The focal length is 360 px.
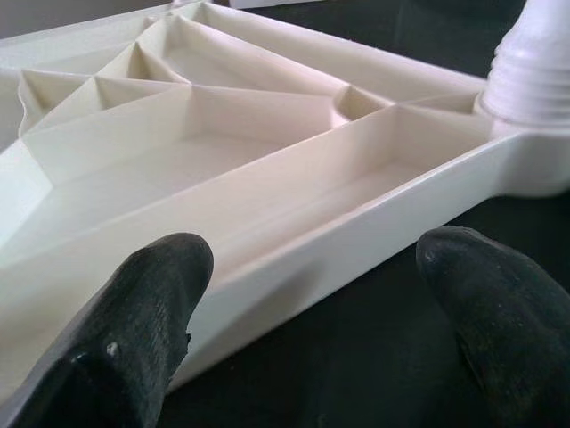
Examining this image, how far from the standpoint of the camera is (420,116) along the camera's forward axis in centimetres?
17.4

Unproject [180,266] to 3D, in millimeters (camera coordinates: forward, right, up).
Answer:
(79, -23, -13)

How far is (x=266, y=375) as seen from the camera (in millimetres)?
110

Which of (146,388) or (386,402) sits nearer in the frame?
(146,388)

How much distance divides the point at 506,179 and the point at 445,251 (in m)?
0.095

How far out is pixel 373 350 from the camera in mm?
113

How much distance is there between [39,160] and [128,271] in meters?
0.162

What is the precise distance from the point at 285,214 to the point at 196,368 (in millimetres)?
74

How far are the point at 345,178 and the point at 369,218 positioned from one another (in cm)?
5.2

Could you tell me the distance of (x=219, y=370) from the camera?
0.113m

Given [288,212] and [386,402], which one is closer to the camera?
[386,402]

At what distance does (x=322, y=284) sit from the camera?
4.87 inches

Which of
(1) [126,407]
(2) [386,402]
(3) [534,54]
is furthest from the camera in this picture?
(3) [534,54]

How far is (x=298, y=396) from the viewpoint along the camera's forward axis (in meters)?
0.105

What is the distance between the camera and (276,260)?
107mm

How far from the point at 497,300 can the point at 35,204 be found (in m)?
0.204

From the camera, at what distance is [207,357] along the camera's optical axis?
11.0 centimetres

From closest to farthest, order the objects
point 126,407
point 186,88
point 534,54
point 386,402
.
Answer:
1. point 126,407
2. point 386,402
3. point 534,54
4. point 186,88

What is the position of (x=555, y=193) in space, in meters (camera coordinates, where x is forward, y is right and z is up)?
(0.157, 0.118, 0.007)

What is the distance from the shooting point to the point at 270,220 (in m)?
0.158

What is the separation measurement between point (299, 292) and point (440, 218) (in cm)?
6.4

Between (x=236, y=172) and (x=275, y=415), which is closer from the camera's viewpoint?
(x=275, y=415)

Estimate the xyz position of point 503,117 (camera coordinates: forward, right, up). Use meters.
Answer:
(0.154, 0.094, 0.039)
